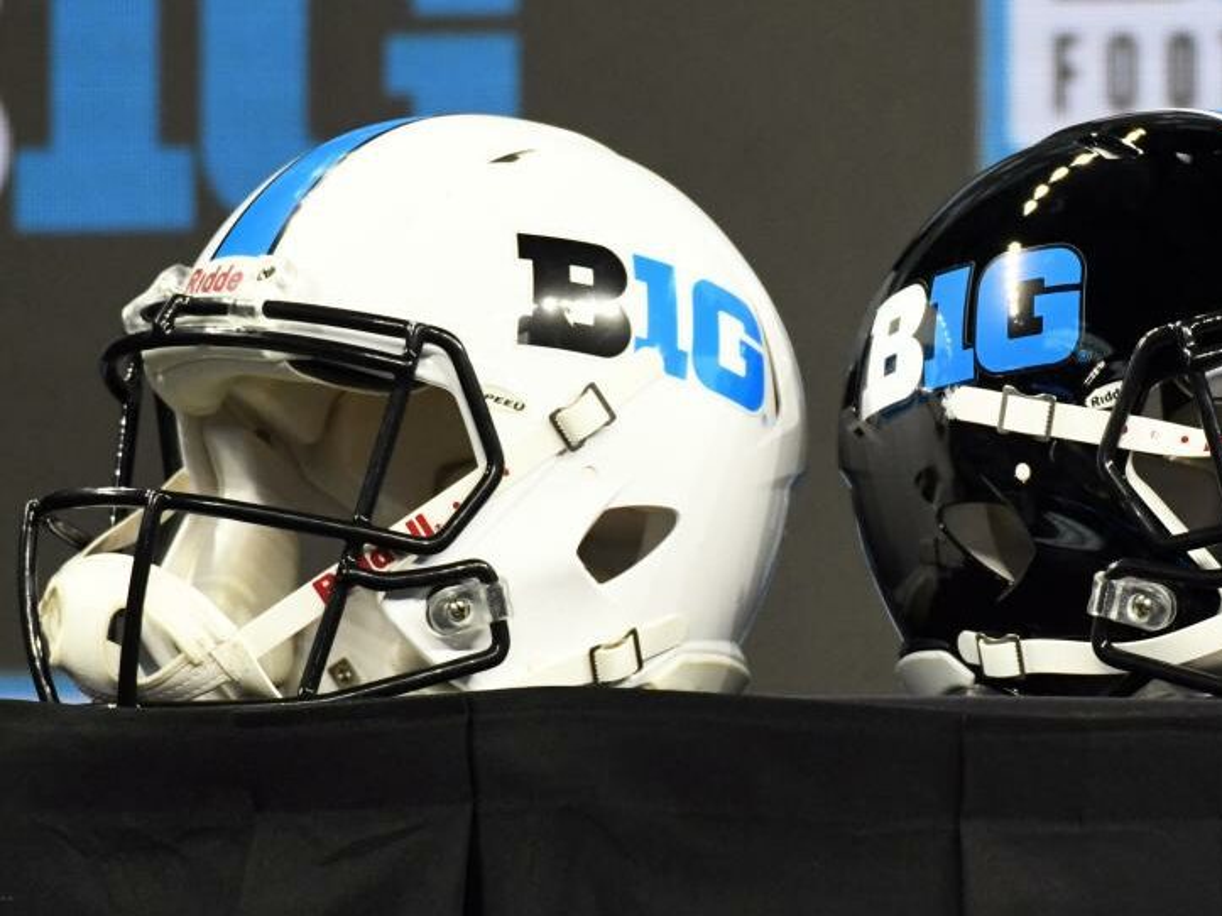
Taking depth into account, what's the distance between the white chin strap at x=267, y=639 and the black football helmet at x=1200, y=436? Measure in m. 0.38 m
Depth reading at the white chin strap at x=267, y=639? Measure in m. 1.29 m
